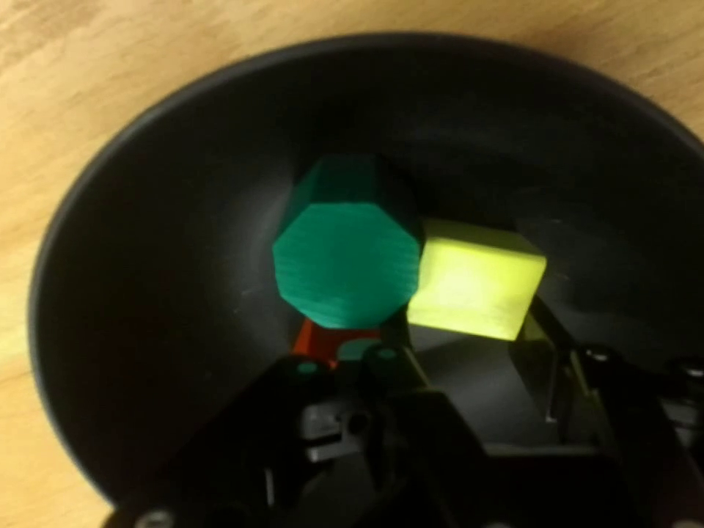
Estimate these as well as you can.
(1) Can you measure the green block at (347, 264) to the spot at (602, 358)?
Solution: 6.5 cm
